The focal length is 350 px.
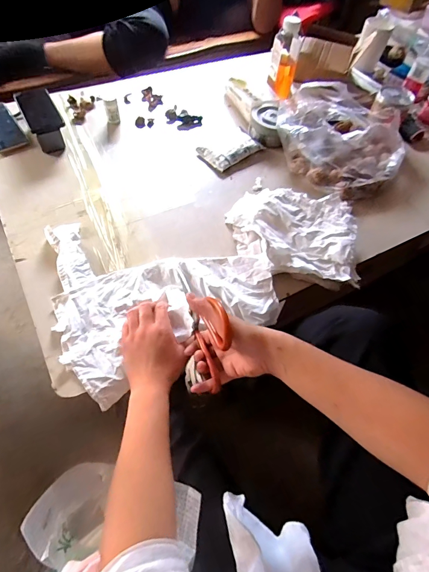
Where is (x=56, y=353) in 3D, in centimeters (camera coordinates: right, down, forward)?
(-24.1, 10.3, 53.9)

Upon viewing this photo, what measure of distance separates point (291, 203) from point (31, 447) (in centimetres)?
82.6

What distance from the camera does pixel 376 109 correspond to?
80.8 centimetres

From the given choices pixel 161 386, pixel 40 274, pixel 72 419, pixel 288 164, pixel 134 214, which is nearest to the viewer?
pixel 161 386

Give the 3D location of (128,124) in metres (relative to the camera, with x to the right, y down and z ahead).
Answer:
(-0.204, -0.382, 0.832)

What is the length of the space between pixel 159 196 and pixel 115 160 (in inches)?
5.97

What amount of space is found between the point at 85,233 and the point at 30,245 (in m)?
0.097

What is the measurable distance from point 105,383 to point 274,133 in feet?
2.104

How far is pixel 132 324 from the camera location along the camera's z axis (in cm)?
52.8

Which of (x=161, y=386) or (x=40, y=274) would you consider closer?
(x=161, y=386)

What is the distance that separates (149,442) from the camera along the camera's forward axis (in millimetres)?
414

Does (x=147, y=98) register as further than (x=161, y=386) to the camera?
Yes

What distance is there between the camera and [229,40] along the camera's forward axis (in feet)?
4.338

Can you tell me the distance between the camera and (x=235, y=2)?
131.4 centimetres

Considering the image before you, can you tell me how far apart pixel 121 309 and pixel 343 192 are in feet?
1.662

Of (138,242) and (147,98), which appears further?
(147,98)

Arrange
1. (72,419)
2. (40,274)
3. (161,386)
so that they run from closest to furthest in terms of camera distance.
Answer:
(161,386) < (40,274) < (72,419)

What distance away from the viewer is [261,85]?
2.868ft

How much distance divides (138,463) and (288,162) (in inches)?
25.93

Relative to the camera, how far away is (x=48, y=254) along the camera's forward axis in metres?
0.632

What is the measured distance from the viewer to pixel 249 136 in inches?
32.11

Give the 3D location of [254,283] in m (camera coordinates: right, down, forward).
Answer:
(0.071, -0.005, 0.620)

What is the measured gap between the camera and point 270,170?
796 mm
